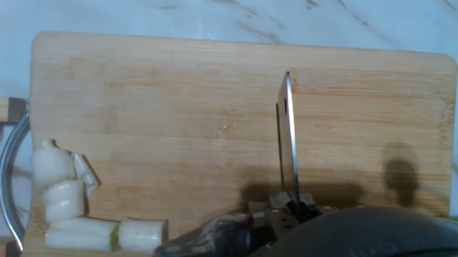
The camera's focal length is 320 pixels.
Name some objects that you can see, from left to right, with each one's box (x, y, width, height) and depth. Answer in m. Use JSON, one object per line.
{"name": "wooden cutting board", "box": [30, 32, 427, 206], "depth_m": 0.255}
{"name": "white vegetable piece", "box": [31, 138, 45, 55], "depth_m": 0.236}
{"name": "white vegetable piece", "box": [42, 180, 42, 43], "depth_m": 0.238}
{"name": "white vegetable piece", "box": [45, 218, 74, 35], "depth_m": 0.235}
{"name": "white vegetable piece", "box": [72, 153, 27, 45], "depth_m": 0.246}
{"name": "white vegetable piece", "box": [118, 218, 50, 36], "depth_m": 0.235}

